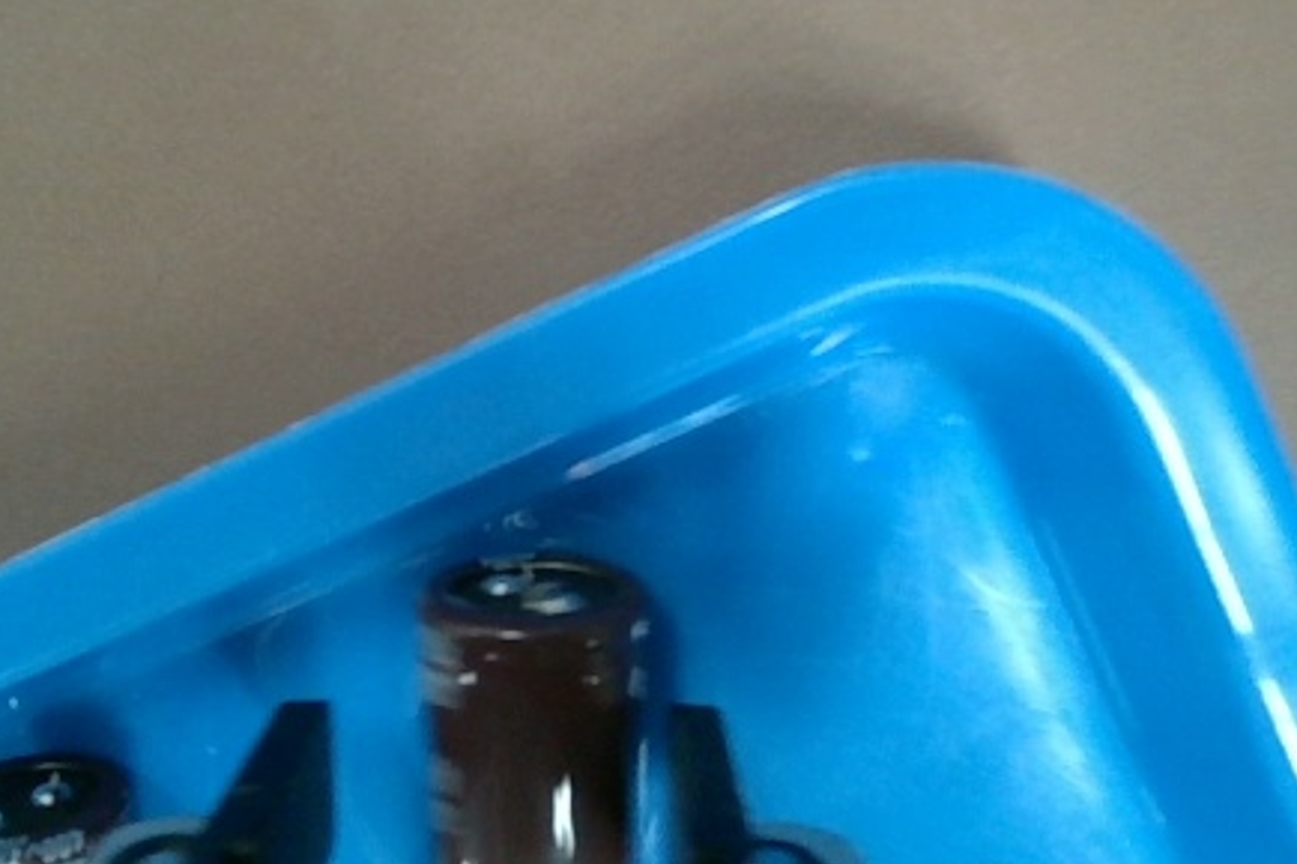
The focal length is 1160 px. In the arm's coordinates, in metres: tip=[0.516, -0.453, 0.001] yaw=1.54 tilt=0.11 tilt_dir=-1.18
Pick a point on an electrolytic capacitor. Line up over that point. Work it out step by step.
Electrolytic capacitor: pixel (536, 790)
Where the gripper would land: (495, 806)
Error right in the image: about 0.010 m
Error up in the image: about 0.018 m
Image right, in the arm's axes = (cos(yaw), sin(yaw)) = (cos(1.54), sin(1.54)) = (0.031, 1.000)
Image up, in the arm's axes = (-sin(yaw), cos(yaw)) = (-1.000, 0.031)
Move = error right * image right + error up * image up = 0.010 * (0.031, 1.000) + 0.018 * (-1.000, 0.031) = (-0.018, 0.011) m
Target = tip + move = (0.516, -0.453) + (-0.018, 0.011) = (0.498, -0.442) m
Distance to move = sqrt((-0.018)^2 + 0.011^2) = 0.021 m
Lined up before the move (within 0.02 m)? 0.021 >= 0.02, so no
